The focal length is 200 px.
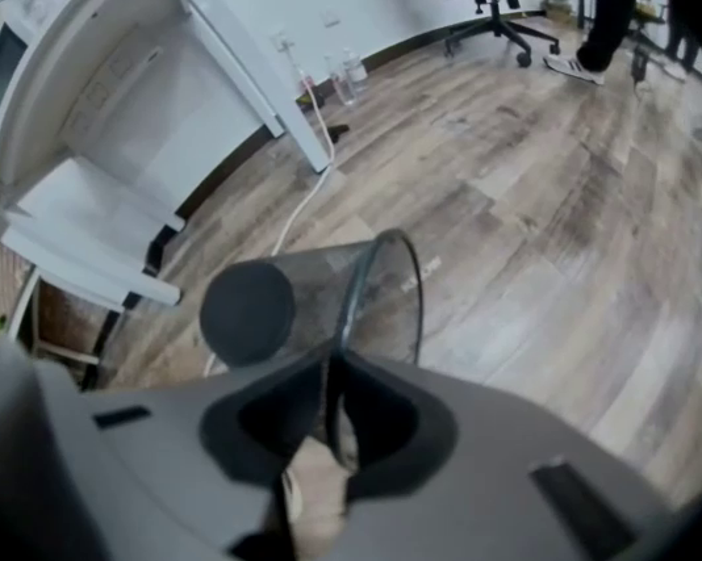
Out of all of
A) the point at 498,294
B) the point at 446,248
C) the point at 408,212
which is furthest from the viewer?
the point at 408,212

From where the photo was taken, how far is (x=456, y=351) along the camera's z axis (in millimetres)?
278

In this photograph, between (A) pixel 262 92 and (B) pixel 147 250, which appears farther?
(B) pixel 147 250

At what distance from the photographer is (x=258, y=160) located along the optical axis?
2.495ft

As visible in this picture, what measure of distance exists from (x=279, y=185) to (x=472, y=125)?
629 mm

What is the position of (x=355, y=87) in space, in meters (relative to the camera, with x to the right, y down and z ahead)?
(0.042, -0.860, 0.646)

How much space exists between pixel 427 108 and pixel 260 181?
26.12 inches

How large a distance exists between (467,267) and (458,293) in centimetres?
4.9

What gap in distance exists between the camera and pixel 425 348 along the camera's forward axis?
0.971 ft

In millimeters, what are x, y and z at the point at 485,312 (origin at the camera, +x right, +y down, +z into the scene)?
(208, 52, 279)

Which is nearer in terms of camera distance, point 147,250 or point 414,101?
point 414,101

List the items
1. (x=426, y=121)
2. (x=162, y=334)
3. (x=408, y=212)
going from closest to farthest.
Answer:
1. (x=408, y=212)
2. (x=426, y=121)
3. (x=162, y=334)

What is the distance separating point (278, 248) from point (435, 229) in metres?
0.379

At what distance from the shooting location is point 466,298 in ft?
0.974

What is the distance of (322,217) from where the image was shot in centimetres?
47.2

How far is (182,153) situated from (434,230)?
1098mm

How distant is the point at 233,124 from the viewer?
2.149 ft

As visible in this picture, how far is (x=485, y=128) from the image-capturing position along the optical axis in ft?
1.254

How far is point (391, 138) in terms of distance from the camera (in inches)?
19.20

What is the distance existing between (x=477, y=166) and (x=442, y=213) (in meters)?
0.160

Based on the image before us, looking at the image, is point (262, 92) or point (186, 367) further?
point (186, 367)

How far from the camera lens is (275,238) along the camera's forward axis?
51.2cm

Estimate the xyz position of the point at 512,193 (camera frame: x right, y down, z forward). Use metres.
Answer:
(0.325, -0.162, 0.314)
